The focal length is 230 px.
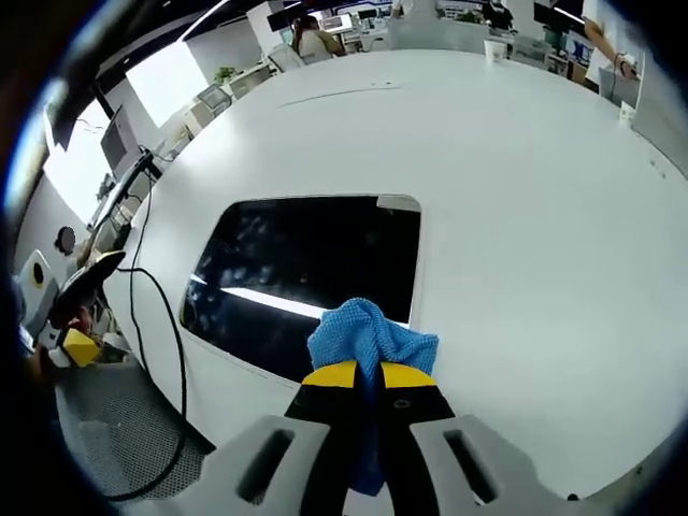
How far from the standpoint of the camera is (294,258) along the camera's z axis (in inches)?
7.03

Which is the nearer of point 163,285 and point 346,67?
point 163,285

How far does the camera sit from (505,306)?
12.8cm

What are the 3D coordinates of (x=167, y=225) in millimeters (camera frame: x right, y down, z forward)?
(-342, -65, 294)

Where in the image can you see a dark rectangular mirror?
(307, 263)

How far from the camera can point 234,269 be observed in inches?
7.47

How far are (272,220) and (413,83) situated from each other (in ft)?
1.345

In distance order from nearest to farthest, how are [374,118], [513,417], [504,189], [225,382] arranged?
1. [513,417]
2. [225,382]
3. [504,189]
4. [374,118]

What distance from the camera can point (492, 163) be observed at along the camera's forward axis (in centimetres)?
19.3

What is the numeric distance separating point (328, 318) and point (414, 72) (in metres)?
0.588

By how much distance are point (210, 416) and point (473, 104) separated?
0.519 meters

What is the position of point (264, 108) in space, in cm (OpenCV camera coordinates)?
(-25.2, -41.5, 47.0)

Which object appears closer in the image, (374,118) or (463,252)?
(463,252)

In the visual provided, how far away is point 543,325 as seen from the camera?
4.46 inches

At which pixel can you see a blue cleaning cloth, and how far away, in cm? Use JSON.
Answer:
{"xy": [372, 337], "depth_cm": 11.2}

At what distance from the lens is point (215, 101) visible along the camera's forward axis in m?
1.936

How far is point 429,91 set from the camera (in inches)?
12.39

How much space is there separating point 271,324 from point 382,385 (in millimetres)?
101

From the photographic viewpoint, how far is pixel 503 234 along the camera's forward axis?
153mm
